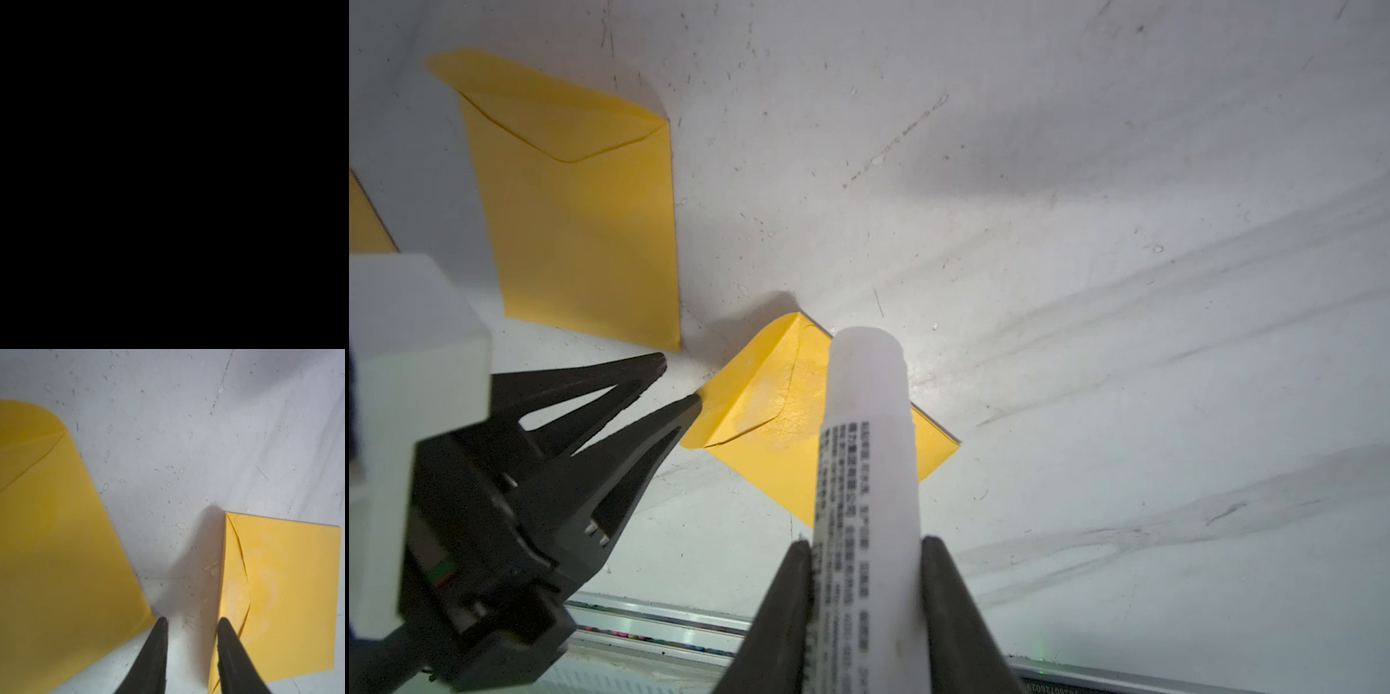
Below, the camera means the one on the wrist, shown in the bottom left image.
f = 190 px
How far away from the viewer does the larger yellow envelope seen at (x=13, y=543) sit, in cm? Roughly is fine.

Approx. 9 cm

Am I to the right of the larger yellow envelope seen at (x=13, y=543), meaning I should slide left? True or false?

True

